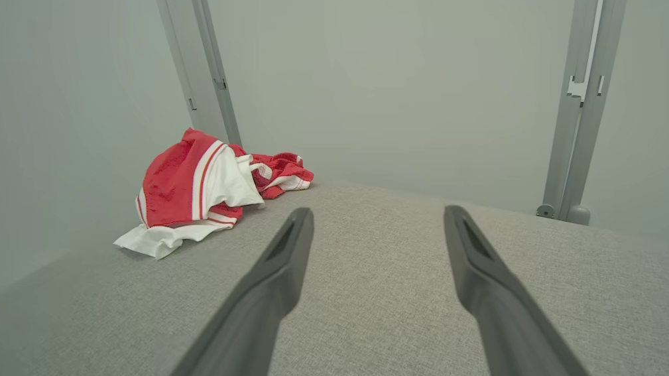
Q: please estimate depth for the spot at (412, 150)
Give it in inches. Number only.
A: 28.9
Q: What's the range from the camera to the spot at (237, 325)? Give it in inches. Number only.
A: 2.8
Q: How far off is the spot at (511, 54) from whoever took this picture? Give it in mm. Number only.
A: 543
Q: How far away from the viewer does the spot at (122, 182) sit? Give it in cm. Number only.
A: 80.9
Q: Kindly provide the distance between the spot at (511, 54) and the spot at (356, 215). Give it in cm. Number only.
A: 40.5
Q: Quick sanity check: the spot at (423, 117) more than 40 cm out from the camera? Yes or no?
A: yes
